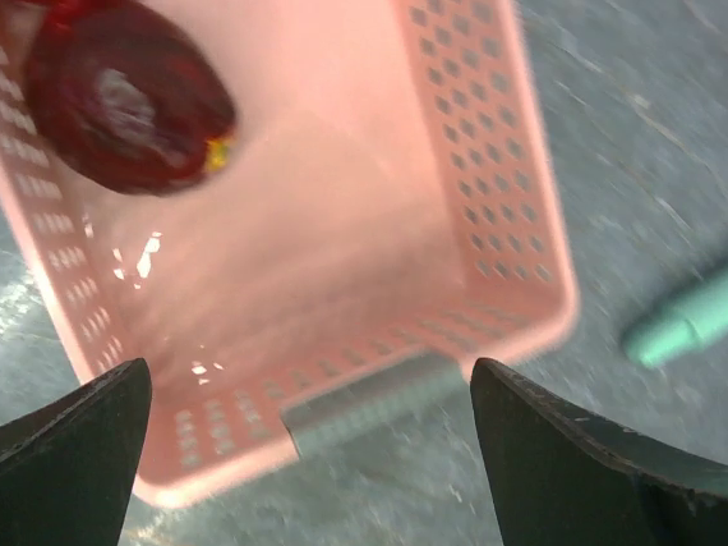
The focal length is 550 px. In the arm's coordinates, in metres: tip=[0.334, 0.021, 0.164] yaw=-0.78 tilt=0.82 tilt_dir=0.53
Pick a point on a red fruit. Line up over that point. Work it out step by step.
Red fruit: pixel (130, 102)
Where the gripper would land: (237, 316)
Error right in the picture: about -0.048 m
Error up in the picture: about 0.088 m
Picture right, in the arm's axes = (cos(yaw), sin(yaw)) = (cos(-0.78), sin(-0.78)) = (0.711, -0.703)
Picture up, in the arm's axes = (-sin(yaw), cos(yaw)) = (0.703, 0.711)
Move = error right * picture right + error up * picture up = -0.048 * (0.711, -0.703) + 0.088 * (0.703, 0.711) = (0.028, 0.096) m
Goal = tip + move = (0.334, 0.021) + (0.028, 0.096) = (0.362, 0.117) m
Length of the move = sqrt(0.028^2 + 0.096^2) = 0.100 m
Lined up before the move (within 0.02 m)? 0.100 >= 0.02, so no
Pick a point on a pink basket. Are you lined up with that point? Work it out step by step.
Pink basket: pixel (363, 253)
Where the gripper would land: (237, 316)
Error right in the picture: about 0.069 m
Error up in the picture: about 0.032 m
Picture right, in the arm's axes = (cos(yaw), sin(yaw)) = (cos(-0.78), sin(-0.78)) = (0.711, -0.703)
Picture up, in the arm's axes = (-sin(yaw), cos(yaw)) = (0.703, 0.711)
Move = error right * picture right + error up * picture up = 0.069 * (0.711, -0.703) + 0.032 * (0.703, 0.711) = (0.072, -0.026) m
Goal = tip + move = (0.334, 0.021) + (0.072, -0.026) = (0.406, -0.005) m
Length of the move = sqrt(0.072^2 + (-0.026)^2) = 0.077 m
Lined up (within 0.02 m)? 0.077 >= 0.02, so no
